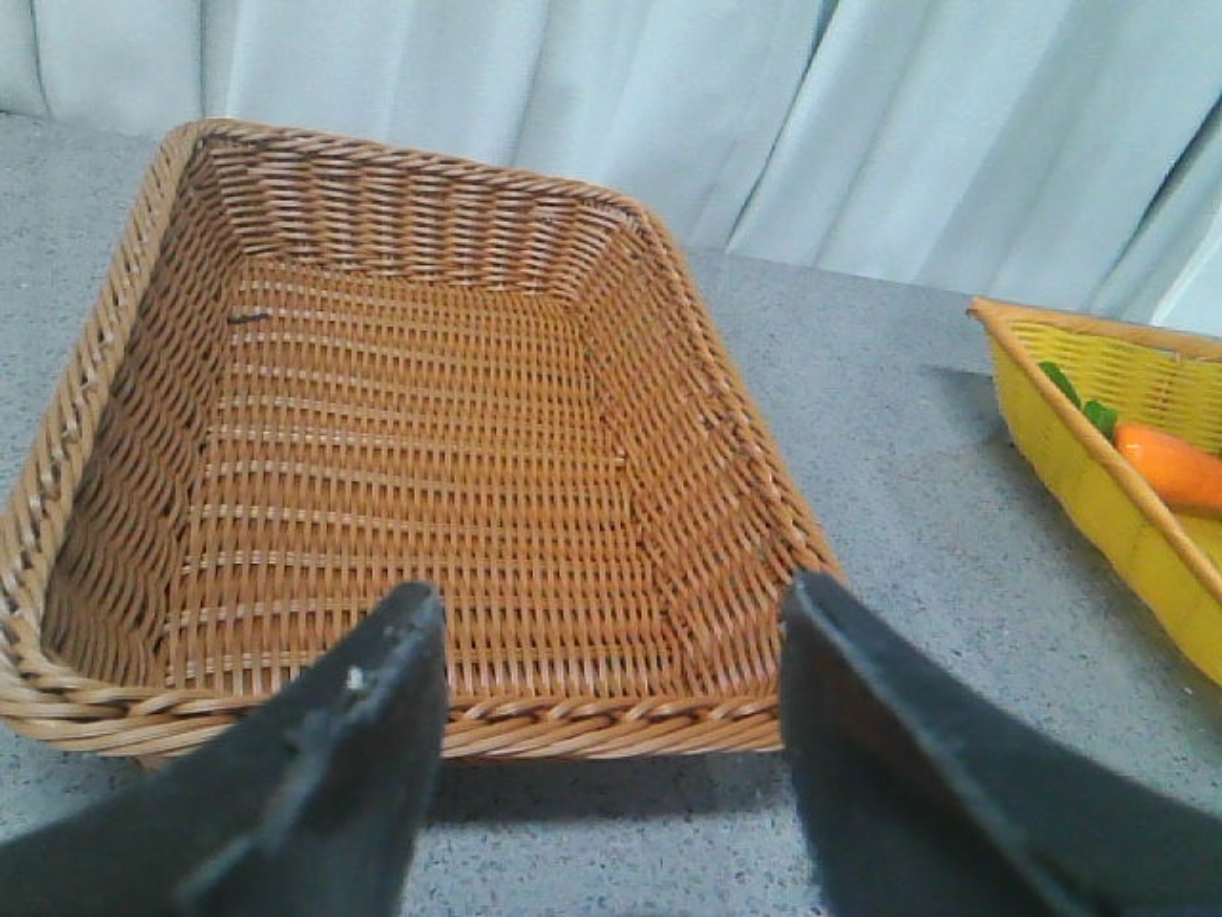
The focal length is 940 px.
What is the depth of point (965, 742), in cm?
7.4
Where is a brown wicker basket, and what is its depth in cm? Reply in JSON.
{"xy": [115, 480], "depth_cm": 28.6}
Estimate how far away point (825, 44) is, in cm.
58.5
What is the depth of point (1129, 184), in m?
0.71
